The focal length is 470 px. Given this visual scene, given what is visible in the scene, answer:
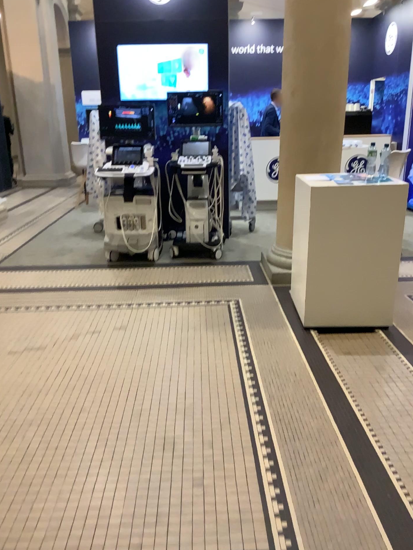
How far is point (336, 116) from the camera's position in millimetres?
3784

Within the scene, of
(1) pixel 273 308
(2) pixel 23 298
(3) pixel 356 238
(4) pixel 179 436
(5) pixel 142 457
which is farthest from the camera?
(2) pixel 23 298

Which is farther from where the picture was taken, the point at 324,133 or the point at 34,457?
the point at 324,133

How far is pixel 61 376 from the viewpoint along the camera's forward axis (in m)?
2.70

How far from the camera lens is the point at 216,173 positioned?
4.79 m

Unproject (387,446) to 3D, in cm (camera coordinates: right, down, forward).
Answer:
(80, 76, 207)

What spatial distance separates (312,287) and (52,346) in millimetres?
1768

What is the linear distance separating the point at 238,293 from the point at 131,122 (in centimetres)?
210

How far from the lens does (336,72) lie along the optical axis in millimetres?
3648

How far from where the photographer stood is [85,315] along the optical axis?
141 inches

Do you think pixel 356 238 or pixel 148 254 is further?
pixel 148 254

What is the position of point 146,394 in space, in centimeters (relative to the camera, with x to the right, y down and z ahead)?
(-32, 64, 251)

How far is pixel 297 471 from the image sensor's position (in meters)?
1.94

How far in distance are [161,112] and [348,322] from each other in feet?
9.35

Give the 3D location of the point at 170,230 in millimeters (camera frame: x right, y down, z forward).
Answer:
(-382, -477, 4953)

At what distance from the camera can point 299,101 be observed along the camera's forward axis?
12.4ft

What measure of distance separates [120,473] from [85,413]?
1.62 ft

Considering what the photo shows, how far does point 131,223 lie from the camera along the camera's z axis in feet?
15.9

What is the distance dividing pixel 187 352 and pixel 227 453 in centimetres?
99

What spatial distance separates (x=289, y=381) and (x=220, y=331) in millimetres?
788

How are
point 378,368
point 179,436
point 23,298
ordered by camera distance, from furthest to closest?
point 23,298 > point 378,368 > point 179,436

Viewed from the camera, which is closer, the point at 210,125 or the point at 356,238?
the point at 356,238

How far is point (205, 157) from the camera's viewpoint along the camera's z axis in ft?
15.5
